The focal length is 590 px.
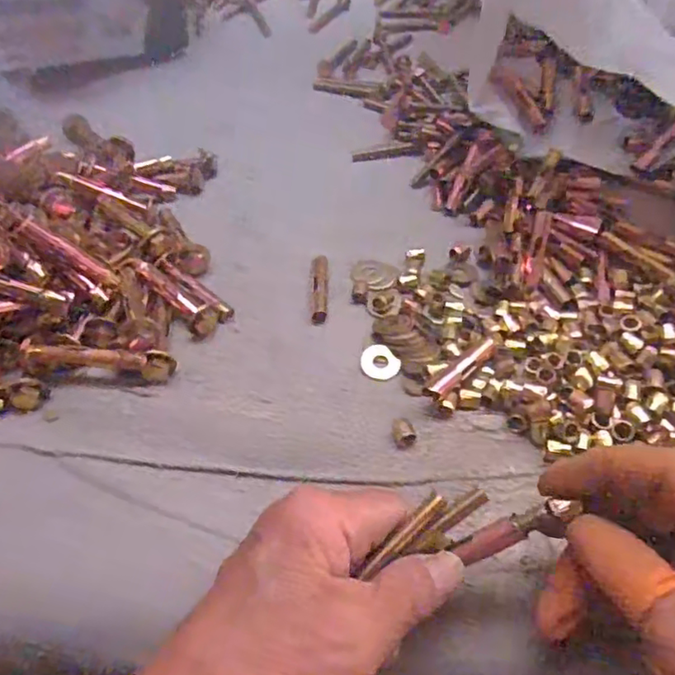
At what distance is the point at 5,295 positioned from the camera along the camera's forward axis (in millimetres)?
302

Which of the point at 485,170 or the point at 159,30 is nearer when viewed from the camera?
the point at 485,170

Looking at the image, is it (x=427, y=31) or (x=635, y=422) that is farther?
(x=427, y=31)

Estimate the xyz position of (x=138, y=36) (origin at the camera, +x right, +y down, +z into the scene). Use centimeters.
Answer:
(-17.2, -26.0, 51.0)

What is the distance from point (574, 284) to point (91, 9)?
1.433 feet

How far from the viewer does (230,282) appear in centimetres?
35.8

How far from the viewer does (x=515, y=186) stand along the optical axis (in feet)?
1.22

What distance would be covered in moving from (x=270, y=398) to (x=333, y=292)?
0.08 metres

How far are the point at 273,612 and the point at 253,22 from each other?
1.819 ft

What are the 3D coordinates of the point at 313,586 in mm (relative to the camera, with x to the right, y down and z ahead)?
(-8, 77, 184)

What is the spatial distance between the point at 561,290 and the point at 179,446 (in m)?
0.23

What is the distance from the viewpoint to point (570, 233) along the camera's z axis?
0.35 metres

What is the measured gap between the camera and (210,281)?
355 mm

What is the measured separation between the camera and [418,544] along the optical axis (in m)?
0.22

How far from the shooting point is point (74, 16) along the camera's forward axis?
18.93 inches

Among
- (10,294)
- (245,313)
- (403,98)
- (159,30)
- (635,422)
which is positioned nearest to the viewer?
(635,422)

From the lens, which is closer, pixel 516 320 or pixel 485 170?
pixel 516 320

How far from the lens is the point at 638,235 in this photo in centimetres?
34.9

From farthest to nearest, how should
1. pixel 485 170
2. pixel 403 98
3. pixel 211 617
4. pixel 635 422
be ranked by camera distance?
pixel 403 98 → pixel 485 170 → pixel 635 422 → pixel 211 617

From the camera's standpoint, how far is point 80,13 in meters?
0.48

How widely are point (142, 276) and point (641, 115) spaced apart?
0.34m

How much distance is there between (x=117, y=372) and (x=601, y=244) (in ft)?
0.93

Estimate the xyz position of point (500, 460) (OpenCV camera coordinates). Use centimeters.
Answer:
(7.5, 5.7, 27.3)
